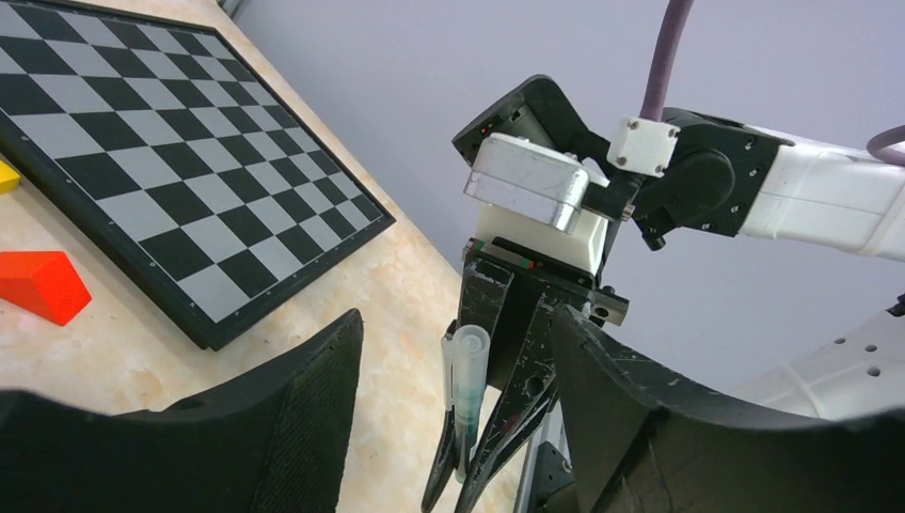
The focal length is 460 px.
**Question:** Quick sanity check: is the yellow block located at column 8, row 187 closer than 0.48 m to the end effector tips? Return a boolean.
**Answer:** True

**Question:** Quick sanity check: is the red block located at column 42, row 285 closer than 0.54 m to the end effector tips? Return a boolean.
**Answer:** True

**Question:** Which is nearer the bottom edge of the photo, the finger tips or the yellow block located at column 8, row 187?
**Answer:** The finger tips

